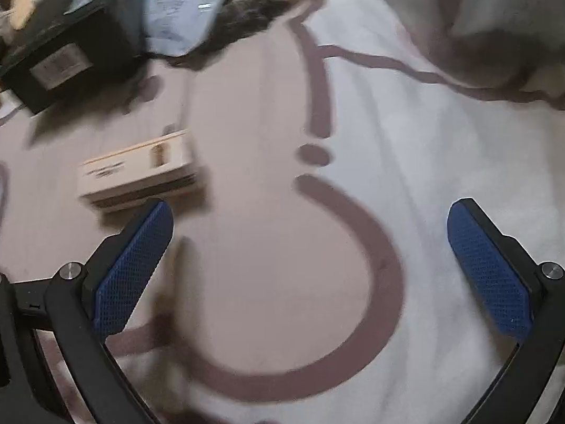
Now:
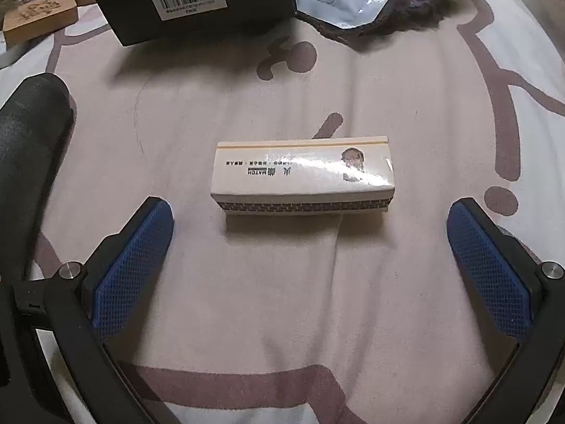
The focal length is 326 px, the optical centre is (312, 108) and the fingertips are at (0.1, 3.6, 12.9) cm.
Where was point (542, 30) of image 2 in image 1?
out of view
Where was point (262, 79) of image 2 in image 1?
[124, 113]
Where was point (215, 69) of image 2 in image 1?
[94, 115]
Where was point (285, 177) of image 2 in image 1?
[119, 174]
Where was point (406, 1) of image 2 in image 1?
[236, 15]
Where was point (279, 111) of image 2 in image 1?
[133, 133]
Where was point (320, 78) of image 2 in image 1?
[162, 100]
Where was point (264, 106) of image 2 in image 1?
[124, 132]
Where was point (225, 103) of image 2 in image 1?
[100, 138]
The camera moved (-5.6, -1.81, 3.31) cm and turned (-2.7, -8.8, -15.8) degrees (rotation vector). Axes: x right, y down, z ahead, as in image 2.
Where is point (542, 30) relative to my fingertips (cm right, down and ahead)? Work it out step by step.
Match in image 1: out of view, so can't triangulate
Estimated depth: about 18.2 cm
Right of the camera: about 16.1 cm
Down from the camera: about -5.4 cm
Offset = (right, down, depth) - fingertips = (16.1, -5.4, 18.2) - (0.1, 3.6, 12.9) = (16.0, -9.0, 5.3) cm
If I closed now, would that point be between the fingertips? no
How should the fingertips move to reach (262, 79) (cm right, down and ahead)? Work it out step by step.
Match in image 1: (124, 113)
Lens distortion: too large to triangulate
Estimated depth: about 14.8 cm
Right of the camera = (x - centre x) * depth / focal length = (262 - 312) * 14.8 / 326 = -2.3 cm
Down from the camera = (y - centre y) * depth / focal length = (79 - 108) * 14.8 / 326 = -1.3 cm
Offset = (right, down, depth) - fingertips = (-2.3, -1.3, 14.8) - (0.1, 3.6, 12.9) = (-2.4, -4.9, 1.9) cm
If I closed now, would that point be between the fingertips? no
